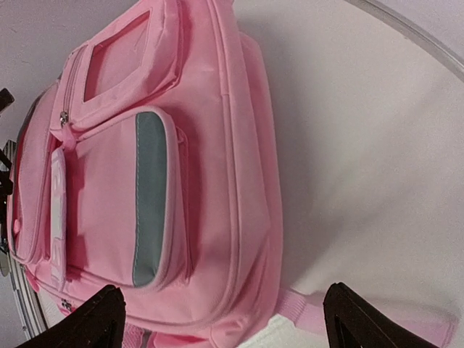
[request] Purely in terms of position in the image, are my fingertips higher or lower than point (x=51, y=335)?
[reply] Higher
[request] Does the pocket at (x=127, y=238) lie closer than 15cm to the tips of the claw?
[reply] Yes
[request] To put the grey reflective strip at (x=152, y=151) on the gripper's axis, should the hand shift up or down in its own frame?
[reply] up
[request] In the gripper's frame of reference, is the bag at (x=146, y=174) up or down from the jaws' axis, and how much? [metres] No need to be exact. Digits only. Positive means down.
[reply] -0.03
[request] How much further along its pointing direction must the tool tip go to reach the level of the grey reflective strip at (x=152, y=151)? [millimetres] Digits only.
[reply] 66
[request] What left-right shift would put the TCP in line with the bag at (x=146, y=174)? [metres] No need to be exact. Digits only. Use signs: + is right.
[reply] -0.05
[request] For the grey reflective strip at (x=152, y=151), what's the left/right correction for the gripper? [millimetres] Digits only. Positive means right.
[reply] -44
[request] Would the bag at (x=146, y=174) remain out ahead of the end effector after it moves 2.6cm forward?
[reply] Yes
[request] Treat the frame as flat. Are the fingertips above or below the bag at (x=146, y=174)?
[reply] Below
